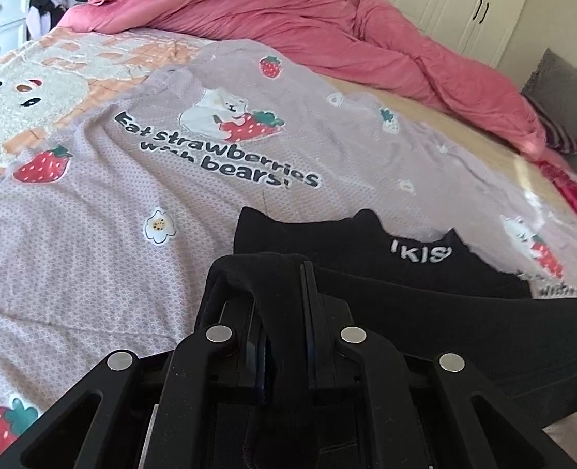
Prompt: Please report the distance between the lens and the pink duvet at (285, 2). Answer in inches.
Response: That's 29.9 inches.

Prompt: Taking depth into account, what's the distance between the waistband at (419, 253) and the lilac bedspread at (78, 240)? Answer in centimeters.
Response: Around 34.4 centimeters.

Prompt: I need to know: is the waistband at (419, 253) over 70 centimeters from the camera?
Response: no

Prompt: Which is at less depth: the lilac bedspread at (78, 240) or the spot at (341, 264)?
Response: It's the lilac bedspread at (78, 240).

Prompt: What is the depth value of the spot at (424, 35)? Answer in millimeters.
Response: Around 936 millimeters.

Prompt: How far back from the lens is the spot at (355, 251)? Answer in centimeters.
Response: Maybe 31.4 centimeters.

